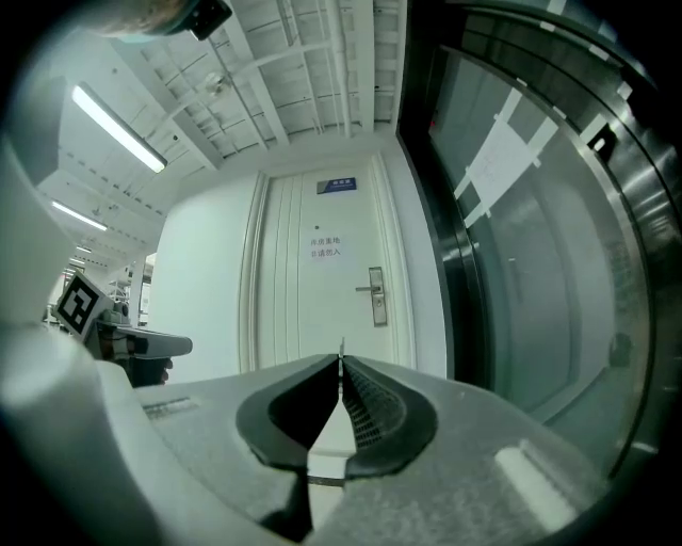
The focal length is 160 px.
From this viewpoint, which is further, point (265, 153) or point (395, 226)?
point (265, 153)

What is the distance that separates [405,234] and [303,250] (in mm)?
640

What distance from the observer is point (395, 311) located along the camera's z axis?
0.813 meters

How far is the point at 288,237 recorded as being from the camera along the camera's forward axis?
3.400 feet

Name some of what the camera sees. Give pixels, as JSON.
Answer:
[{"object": "small silver key", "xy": [341, 347]}]

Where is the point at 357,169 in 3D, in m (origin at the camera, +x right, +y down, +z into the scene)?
(0.117, -0.795, 1.115)

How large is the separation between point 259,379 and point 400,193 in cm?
117.6

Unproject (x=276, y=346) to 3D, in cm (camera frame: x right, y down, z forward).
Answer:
(-39.5, 44.6, 87.8)

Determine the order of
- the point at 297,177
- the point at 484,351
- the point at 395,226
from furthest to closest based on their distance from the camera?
the point at 297,177 → the point at 395,226 → the point at 484,351

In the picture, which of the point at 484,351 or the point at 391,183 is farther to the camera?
the point at 391,183

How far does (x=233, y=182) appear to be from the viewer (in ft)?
3.964

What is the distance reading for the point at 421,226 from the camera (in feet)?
3.017

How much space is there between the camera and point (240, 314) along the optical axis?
2.912ft

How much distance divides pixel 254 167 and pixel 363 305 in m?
1.522

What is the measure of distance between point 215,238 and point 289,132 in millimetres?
1254

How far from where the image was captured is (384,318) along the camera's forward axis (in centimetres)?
84.4

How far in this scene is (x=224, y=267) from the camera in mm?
989

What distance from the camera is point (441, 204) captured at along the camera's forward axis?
2.806 feet
